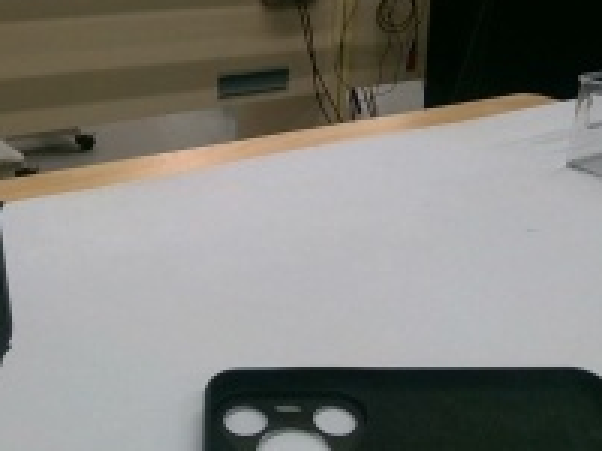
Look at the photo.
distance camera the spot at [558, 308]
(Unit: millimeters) The camera sees the spot at [558, 308] at a depth of 351 millimeters.
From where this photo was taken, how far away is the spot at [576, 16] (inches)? The estimated depth of the spot at [576, 16] from the camera is 63.0 inches.
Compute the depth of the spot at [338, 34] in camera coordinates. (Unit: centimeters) The range from the camera to the spot at [338, 34] is 178.0 centimeters.
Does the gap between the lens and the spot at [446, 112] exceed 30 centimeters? yes
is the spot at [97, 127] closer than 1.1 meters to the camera no
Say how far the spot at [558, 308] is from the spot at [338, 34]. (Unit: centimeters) Going straight from the spot at [558, 308] to the spot at [338, 34] covers 153.9 centimeters.
